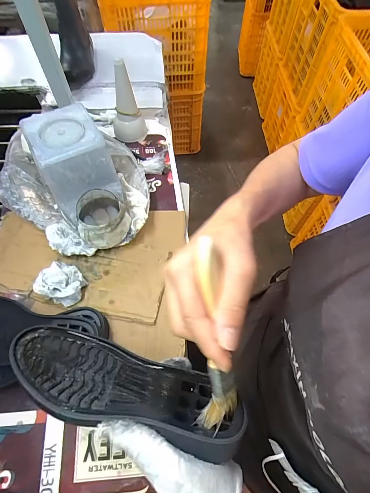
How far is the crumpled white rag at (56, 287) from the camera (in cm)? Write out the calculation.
Endpoints: (36, 277), (82, 296)
Actual span ≈ 7.1 cm
Span in pixels = √((82 − 36)² + (296 − 277)²) = 50 px
Focal length ≈ 270 px
Distance from the camera = focal length × actual span ÷ span in pixels = 270 × 7.1 ÷ 50 = 38.3 cm
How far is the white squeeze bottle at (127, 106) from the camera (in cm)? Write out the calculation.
Endpoints: (114, 61), (141, 141)
Actual span ≈ 16.3 cm
Span in pixels = √((141 − 114)² + (141 − 61)²) = 84 px
Distance from the camera = focal length × actual span ÷ span in pixels = 270 × 16.3 ÷ 84 = 52.4 cm
